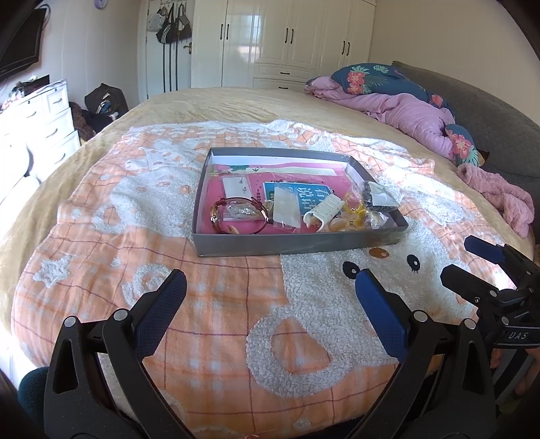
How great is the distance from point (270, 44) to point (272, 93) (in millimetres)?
1383

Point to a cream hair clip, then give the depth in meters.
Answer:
(324, 213), 0.260 meters

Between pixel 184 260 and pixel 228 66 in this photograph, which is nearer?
pixel 184 260

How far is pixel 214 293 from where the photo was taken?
19.6 cm

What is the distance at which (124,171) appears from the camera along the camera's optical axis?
0.351 meters

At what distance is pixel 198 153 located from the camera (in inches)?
17.03

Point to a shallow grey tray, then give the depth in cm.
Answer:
(297, 245), 24.3 cm

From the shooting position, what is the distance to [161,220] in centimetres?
26.5

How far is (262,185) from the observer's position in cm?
35.2

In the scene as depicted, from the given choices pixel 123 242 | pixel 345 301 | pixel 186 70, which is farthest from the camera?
pixel 186 70

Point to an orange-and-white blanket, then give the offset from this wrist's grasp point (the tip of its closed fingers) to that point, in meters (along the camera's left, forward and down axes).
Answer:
(209, 297), offset (0.061, 0.061, 0.048)

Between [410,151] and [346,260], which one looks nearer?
[346,260]

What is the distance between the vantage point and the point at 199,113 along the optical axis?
0.723 meters

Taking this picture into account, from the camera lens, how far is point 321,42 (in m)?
1.928

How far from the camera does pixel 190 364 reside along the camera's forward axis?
0.139 metres

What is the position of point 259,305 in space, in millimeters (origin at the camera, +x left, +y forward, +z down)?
(10, 195, 91)

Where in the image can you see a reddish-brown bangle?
(240, 216)

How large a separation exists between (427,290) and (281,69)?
2.765 meters

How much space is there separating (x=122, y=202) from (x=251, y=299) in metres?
0.259

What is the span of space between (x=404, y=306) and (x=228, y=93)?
1394 mm

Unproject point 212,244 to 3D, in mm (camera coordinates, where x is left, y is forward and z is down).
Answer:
(64, 225, 33)
